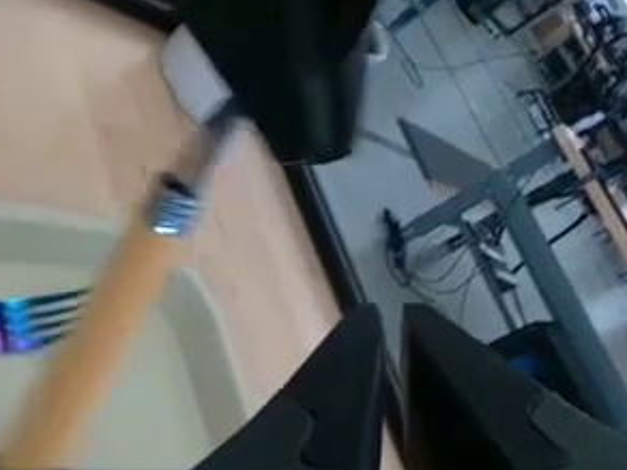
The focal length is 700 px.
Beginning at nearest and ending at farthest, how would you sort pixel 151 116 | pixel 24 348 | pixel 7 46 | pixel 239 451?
pixel 239 451
pixel 24 348
pixel 7 46
pixel 151 116

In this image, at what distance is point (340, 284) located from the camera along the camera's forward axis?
55.1 cm

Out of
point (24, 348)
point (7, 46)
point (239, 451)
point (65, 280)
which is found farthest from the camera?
point (7, 46)

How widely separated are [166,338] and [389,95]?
3.560 meters

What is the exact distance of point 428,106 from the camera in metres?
4.232

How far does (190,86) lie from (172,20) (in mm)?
69

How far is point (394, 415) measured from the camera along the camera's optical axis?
53.1 cm

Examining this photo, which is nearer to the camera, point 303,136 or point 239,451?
point 239,451

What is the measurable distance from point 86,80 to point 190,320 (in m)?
0.174

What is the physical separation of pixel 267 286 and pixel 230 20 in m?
0.376

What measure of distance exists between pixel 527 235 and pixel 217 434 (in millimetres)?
2463

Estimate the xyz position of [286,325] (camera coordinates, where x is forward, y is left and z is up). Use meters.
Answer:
(0.482, 0.018, -0.062)

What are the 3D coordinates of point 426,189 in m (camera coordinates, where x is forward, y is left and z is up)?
(3.582, -0.587, 0.236)

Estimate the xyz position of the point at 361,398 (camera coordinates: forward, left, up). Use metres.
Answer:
(0.073, -0.005, -0.017)

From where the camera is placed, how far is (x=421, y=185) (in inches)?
140.55

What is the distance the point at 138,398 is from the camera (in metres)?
0.349

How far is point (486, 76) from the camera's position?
200.76 inches

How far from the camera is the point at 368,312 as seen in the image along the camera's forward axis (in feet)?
0.334

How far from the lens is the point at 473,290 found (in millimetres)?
3024

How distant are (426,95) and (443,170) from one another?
78.0cm

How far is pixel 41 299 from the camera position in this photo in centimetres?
33.0

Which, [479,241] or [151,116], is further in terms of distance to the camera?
[479,241]

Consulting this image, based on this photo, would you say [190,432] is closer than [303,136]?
No
